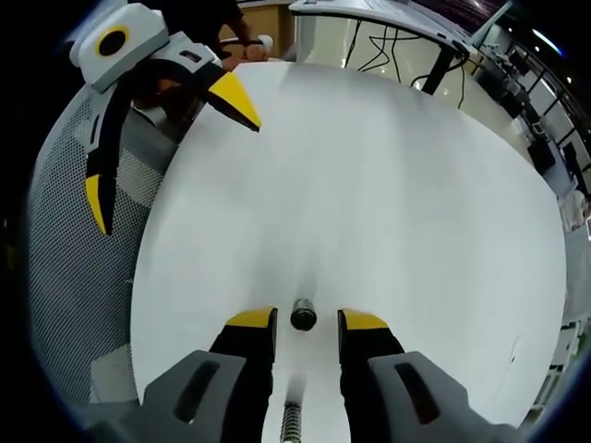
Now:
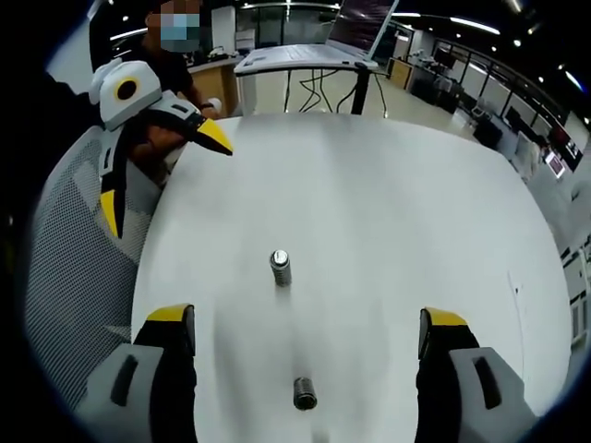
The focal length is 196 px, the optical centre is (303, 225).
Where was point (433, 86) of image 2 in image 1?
[501, 84]
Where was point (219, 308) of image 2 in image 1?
[221, 320]
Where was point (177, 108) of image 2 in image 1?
[188, 56]
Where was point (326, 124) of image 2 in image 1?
[396, 97]
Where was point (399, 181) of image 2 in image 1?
[463, 204]
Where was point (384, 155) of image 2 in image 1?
[455, 162]
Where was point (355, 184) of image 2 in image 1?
[416, 195]
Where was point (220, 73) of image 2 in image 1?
[277, 9]
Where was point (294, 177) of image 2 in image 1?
[345, 165]
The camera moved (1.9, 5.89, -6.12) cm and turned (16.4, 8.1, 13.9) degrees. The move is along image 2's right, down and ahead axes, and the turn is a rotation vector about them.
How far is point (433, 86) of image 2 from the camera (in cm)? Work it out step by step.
In image 1: (501, 84)
Lens distortion: too large to triangulate
Estimated depth ≈ 281.6 cm
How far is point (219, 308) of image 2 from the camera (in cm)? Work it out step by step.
In image 1: (221, 320)
Lens distortion: too large to triangulate
Estimated depth ≈ 17.2 cm
